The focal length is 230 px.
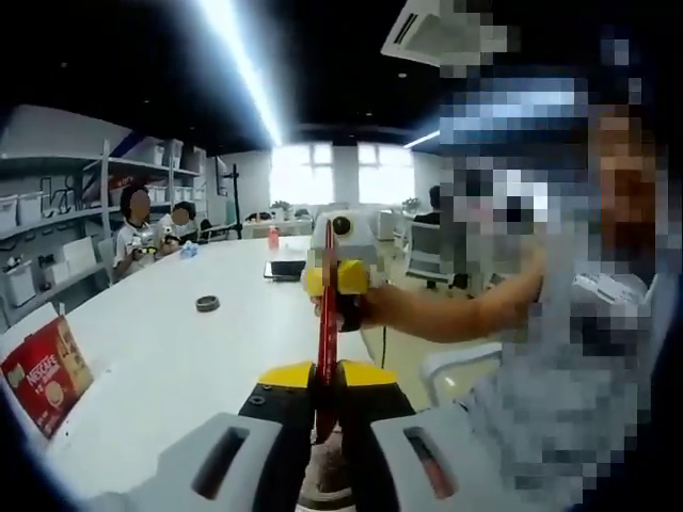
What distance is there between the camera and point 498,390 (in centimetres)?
28.3

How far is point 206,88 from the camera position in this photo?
1.868 m

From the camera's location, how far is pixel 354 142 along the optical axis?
4.543m

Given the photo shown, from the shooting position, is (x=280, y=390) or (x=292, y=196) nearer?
(x=280, y=390)

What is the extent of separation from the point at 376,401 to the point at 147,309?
32.74 inches

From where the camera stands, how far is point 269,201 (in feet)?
15.190

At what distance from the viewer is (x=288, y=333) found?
514 millimetres

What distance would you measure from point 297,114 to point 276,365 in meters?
3.912

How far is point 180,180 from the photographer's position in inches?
125.66

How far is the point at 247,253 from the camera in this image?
4.353ft

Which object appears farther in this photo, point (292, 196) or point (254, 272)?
point (292, 196)

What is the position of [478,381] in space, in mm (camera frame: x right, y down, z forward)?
(332, 281, 380)

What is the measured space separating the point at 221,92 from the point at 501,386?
3.529 m

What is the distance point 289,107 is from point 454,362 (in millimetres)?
3736

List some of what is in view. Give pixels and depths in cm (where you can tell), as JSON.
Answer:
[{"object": "coffee pouch", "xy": [328, 320]}, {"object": "table", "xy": [181, 362], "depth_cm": 36.8}]

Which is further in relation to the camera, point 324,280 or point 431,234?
point 431,234

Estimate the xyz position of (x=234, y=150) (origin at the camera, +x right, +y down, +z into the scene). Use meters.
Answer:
(-2.255, -2.441, 4.345)

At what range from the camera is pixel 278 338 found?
0.491 meters
